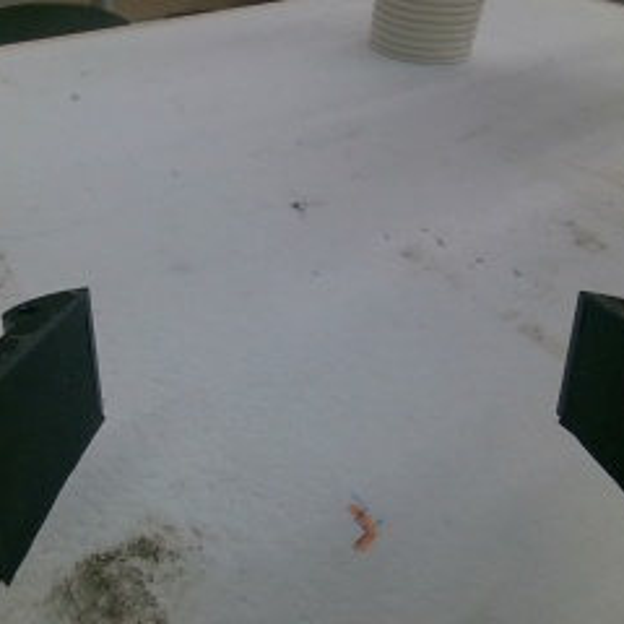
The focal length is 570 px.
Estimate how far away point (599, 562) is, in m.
0.128
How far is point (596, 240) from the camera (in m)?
0.230
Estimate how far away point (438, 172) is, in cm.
26.5
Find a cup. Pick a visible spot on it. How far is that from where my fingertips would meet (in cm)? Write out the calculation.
Where the fingertips would meet: at (326, 349), depth ≈ 11.4 cm
Cup: at (425, 29), depth ≈ 36.2 cm
Forward = object depth - fingertip depth = 36.2 - 11.4 = 24.8 cm
Right of the fingertips ≈ 8.5 cm
Down from the fingertips ≈ -19.0 cm
Distance = √(forward² + right² + down²) = √(24.8² + 8.5² + (-19.0)²) = 32.4 cm
